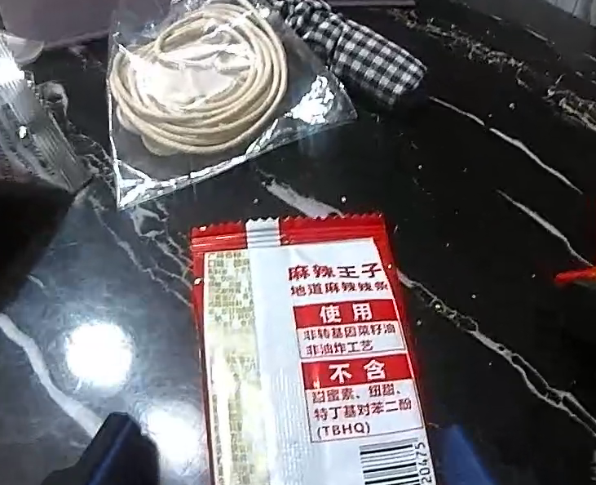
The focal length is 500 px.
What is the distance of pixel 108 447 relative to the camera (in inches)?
3.66

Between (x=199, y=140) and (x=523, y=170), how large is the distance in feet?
0.40

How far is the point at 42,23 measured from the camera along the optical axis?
21.5cm

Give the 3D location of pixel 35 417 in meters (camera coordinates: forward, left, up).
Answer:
(0.117, 0.072, -0.046)

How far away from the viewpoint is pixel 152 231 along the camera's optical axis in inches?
6.12

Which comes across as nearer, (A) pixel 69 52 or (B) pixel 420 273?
(B) pixel 420 273

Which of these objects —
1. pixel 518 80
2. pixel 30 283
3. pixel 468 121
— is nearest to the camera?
pixel 30 283

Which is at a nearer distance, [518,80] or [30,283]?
[30,283]

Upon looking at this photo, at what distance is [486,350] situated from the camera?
0.438 feet

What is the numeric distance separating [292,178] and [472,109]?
0.293 feet

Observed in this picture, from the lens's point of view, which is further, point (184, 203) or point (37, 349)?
point (184, 203)

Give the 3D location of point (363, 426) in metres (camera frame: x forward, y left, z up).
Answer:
(0.109, -0.015, -0.042)

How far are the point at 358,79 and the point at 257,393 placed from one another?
12.7 cm

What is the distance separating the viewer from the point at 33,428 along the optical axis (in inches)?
4.54

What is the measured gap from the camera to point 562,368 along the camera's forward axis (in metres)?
0.13

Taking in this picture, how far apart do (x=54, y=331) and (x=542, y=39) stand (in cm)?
28.2

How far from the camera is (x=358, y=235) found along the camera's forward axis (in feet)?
0.47

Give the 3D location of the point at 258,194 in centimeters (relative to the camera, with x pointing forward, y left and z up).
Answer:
(16.5, 1.3, 1.6)

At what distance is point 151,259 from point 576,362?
0.13 metres

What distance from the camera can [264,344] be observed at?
0.400 ft

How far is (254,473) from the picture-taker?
0.10m

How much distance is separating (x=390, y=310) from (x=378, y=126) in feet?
0.29

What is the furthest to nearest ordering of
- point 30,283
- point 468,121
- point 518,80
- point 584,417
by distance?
point 518,80, point 468,121, point 30,283, point 584,417
